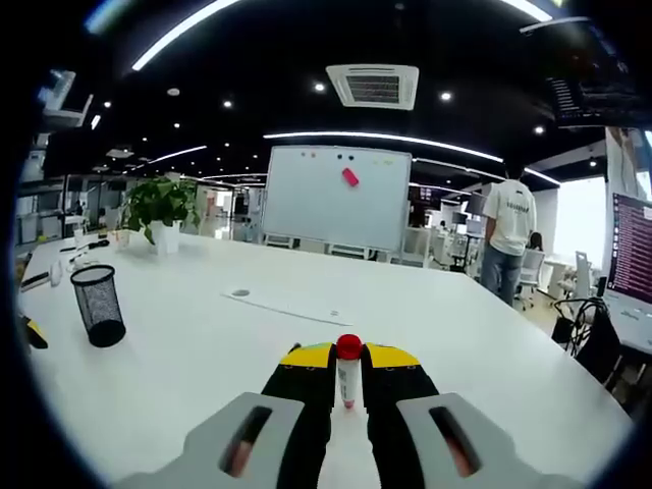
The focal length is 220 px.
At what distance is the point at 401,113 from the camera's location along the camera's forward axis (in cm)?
284.7

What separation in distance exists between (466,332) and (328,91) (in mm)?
3193

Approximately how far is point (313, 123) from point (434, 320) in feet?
13.175

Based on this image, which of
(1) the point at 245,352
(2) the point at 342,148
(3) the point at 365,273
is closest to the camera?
(1) the point at 245,352

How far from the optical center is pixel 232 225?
4467mm

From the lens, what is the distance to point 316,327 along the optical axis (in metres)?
0.350

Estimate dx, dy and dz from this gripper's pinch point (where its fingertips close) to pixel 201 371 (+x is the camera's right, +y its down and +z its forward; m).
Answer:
(-0.179, 0.089, 0.057)

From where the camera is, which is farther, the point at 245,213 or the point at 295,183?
the point at 245,213

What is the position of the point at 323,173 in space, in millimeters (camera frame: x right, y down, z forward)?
(-111, -464, 1250)

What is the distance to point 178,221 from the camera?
679 millimetres

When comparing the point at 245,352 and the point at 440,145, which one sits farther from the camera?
the point at 440,145

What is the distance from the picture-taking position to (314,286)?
55.8cm

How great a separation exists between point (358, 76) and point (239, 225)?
392.9cm

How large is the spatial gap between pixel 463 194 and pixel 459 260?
247.7cm

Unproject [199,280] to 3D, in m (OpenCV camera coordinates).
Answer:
(-0.368, 0.079, 0.464)

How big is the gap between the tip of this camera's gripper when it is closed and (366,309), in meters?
0.331

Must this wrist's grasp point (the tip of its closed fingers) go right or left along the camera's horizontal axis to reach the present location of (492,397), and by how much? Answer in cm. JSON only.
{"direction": "right", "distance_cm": 17.6}

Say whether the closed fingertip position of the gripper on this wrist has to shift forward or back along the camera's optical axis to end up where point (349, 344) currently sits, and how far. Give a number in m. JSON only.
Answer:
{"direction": "back", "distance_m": 0.020}

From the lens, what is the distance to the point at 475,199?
9.726ft

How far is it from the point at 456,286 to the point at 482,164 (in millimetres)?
5351

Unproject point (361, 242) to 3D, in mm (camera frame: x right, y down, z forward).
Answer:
(115, -41, 1267)

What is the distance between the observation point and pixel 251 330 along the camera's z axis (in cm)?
30.4

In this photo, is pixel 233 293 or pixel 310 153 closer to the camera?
pixel 233 293

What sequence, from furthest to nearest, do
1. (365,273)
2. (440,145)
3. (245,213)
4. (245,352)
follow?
1. (245,213)
2. (440,145)
3. (365,273)
4. (245,352)

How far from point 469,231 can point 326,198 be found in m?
3.028

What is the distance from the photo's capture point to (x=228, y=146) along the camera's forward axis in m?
4.405

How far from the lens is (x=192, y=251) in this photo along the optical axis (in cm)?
76.2
